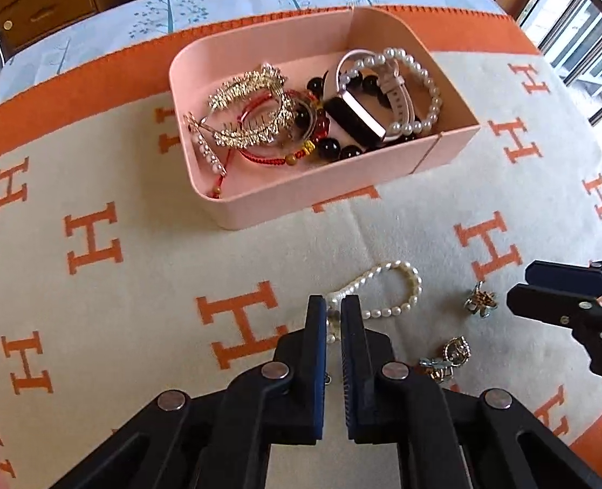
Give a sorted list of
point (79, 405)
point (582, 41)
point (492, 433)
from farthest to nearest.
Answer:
1. point (582, 41)
2. point (79, 405)
3. point (492, 433)

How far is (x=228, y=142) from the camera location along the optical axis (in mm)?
202

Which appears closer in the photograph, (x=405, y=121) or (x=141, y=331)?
(x=141, y=331)

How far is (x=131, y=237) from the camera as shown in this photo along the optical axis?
0.198m

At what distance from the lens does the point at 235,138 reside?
202mm

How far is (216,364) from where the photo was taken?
18.1 cm

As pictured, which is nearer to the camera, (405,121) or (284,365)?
(284,365)

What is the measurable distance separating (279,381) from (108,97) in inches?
10.57

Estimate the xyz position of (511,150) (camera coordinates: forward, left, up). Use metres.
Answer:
(0.234, -0.180, 0.078)

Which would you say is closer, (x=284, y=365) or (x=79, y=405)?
(x=284, y=365)

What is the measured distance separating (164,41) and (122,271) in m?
0.209

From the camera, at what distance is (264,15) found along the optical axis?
0.259 meters

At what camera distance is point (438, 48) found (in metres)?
0.263

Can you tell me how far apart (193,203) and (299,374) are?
0.508 ft

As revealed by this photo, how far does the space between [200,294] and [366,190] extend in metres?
0.125

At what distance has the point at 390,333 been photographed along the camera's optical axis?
7.49 inches

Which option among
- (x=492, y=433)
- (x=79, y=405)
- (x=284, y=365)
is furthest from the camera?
(x=79, y=405)

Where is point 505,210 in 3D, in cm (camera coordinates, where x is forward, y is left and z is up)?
(21.8, -15.6, 2.4)

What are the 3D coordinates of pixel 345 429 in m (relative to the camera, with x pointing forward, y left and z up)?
(0.173, -0.024, -0.109)

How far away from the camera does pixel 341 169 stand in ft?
0.572

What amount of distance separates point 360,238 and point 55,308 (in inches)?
8.48

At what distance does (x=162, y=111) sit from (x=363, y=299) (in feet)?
0.656

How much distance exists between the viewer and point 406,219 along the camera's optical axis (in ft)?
0.693
